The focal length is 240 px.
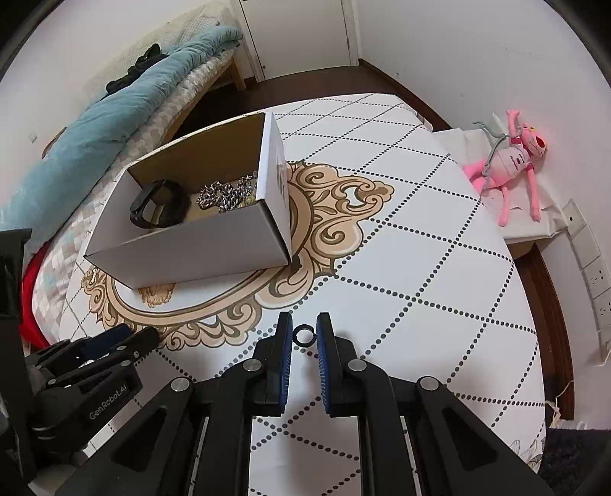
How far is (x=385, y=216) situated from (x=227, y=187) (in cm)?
16.3

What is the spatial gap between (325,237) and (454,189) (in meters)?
0.140

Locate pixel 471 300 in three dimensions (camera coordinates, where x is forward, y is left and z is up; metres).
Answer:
(0.139, -0.123, -0.030)

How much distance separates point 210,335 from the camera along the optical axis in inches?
6.44

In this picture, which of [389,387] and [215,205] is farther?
[215,205]

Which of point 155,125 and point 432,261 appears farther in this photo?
point 155,125

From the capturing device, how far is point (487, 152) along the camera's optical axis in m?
0.508

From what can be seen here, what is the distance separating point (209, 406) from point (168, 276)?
0.151 metres

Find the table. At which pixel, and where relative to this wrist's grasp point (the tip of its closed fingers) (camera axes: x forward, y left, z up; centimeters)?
(420, 268), offset (3.1, -8.5, 3.0)

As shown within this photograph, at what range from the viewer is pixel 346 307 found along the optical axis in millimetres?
157

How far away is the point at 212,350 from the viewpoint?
0.158m

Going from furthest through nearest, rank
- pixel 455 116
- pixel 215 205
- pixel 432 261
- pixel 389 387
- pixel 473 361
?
pixel 455 116 > pixel 215 205 > pixel 432 261 > pixel 473 361 > pixel 389 387

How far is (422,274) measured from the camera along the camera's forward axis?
0.516 ft

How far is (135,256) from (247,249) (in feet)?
0.302

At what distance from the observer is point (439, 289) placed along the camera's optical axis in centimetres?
14.9

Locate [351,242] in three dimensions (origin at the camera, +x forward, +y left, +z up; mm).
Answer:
(181, -37, 13)

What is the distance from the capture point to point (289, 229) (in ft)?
0.614

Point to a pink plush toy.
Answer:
(512,165)

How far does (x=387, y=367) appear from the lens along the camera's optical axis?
13.2cm
